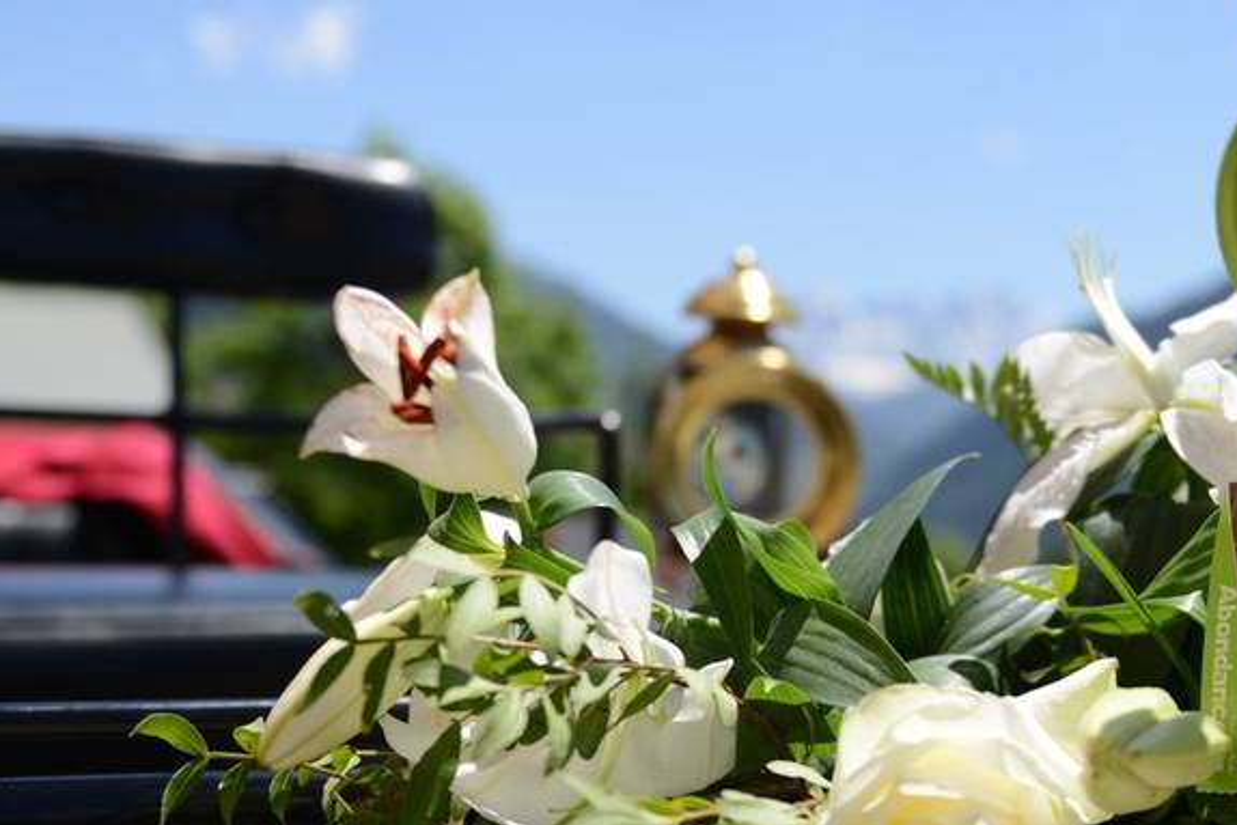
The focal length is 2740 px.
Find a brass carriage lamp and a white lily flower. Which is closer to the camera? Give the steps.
Brass carriage lamp: at (751, 414), depth: about 188.9 cm
White lily flower: at (623, 752), depth: about 76.1 cm
Comparison: 76.1 < 188.9
Answer: white lily flower
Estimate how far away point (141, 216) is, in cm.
178.1
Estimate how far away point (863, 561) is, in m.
0.851
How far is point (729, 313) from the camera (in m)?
1.852
